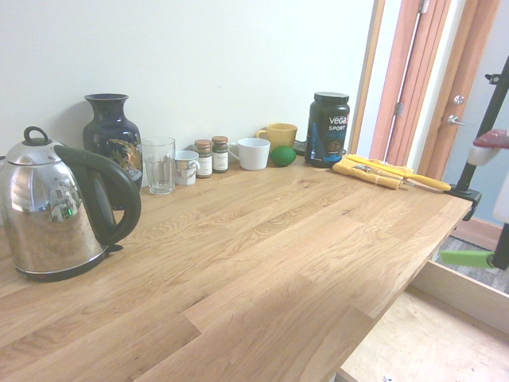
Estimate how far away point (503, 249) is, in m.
0.418
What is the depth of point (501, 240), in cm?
41.5
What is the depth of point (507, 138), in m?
0.385
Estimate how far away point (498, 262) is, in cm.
42.9
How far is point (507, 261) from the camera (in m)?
0.420
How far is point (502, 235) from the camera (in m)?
0.411
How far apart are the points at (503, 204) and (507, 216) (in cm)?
1.4
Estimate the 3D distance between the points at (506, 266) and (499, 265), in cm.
0.7
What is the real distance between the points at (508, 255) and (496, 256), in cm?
1.4
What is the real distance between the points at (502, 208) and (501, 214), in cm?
0.7
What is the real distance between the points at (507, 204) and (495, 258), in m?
0.137
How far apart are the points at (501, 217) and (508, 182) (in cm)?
4.0
